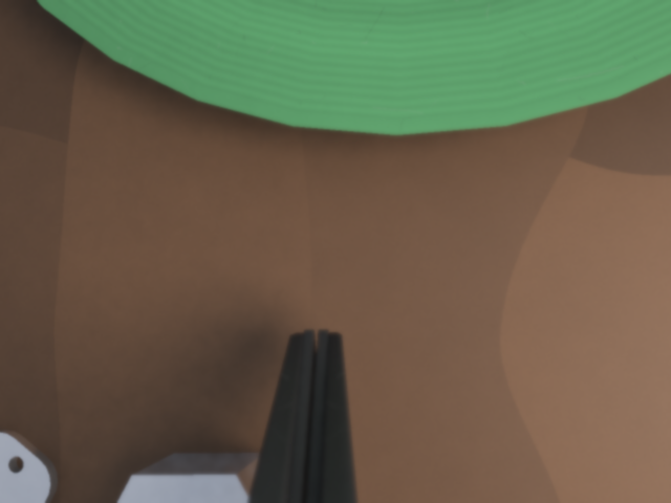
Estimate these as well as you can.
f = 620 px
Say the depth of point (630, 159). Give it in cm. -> ~13.8 cm
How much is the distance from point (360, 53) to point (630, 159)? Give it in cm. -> ~6.6 cm
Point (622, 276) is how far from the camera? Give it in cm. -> ~13.6 cm
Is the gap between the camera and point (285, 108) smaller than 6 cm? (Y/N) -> N
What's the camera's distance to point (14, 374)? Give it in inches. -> ~6.3 in
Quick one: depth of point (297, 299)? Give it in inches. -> ~5.8 in
